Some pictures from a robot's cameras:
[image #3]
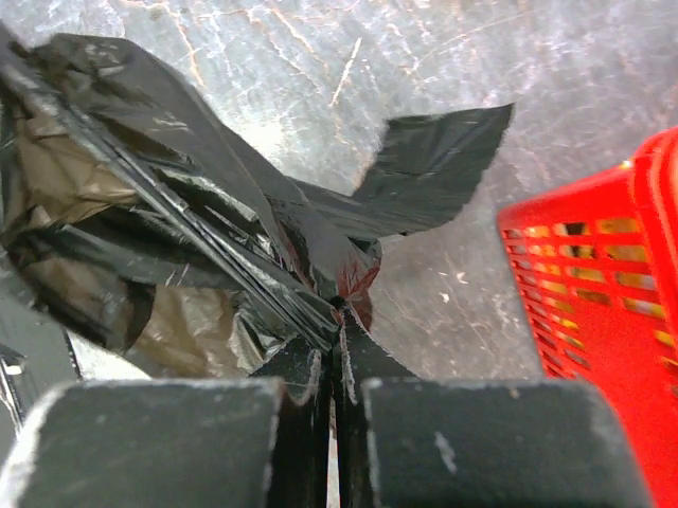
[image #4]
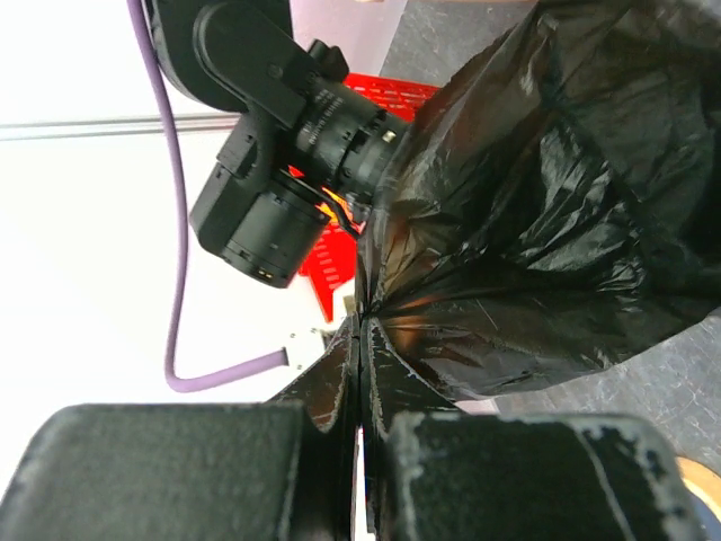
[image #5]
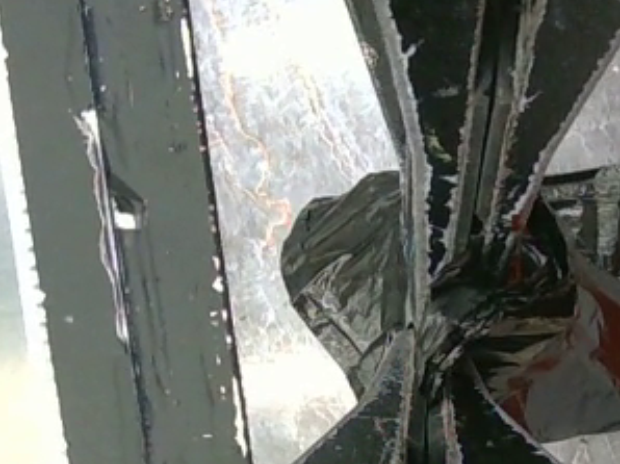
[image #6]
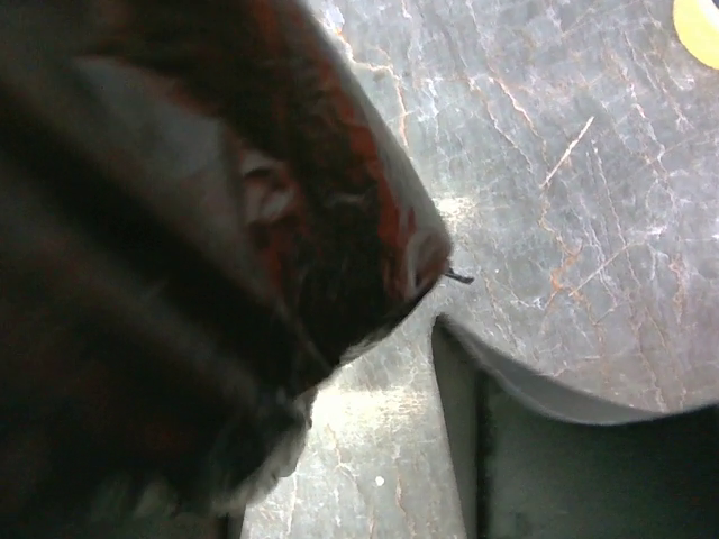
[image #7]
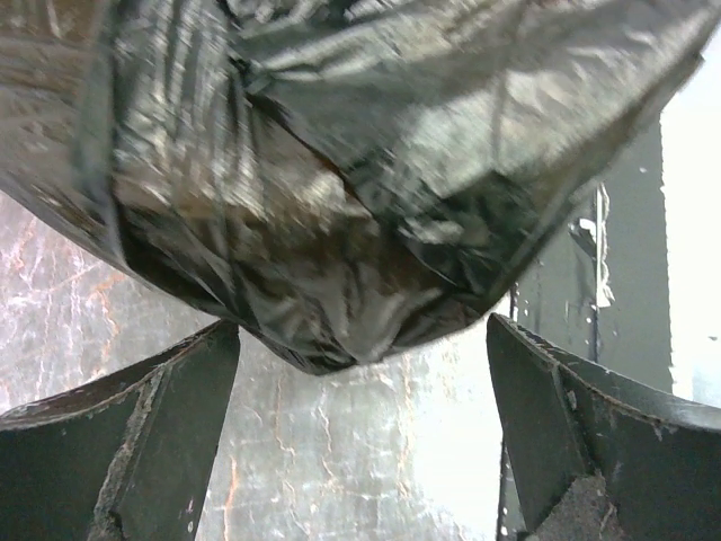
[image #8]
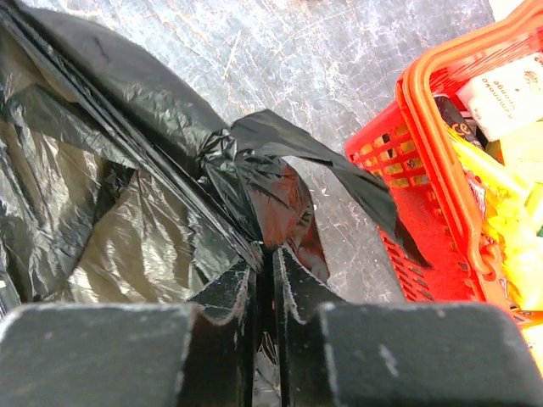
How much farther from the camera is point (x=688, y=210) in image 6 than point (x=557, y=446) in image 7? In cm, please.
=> 23.2 cm
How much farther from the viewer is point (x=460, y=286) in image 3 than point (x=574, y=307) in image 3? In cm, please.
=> 11.0 cm
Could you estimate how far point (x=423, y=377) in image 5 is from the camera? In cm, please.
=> 11.9 cm
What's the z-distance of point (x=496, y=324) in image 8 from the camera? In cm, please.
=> 3.3 cm
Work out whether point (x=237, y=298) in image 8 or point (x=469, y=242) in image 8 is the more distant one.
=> Point (x=469, y=242) in image 8
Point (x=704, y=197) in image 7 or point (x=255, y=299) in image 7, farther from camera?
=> Point (x=704, y=197) in image 7
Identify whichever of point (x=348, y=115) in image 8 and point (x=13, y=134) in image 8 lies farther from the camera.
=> Point (x=348, y=115) in image 8
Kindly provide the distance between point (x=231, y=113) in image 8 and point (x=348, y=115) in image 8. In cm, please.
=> 16.2 cm
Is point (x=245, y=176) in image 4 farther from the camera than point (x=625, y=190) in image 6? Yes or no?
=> No
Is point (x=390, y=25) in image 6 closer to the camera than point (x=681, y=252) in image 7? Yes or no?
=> No
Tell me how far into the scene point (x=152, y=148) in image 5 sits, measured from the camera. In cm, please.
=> 46.9 cm
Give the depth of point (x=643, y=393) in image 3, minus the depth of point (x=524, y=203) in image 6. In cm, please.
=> -11.5 cm
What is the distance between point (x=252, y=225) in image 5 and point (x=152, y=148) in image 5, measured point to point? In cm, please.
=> 7.2 cm
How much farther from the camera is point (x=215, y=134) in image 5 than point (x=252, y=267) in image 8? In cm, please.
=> 33.9 cm
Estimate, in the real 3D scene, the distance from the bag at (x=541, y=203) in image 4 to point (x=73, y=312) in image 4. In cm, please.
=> 69.2 cm
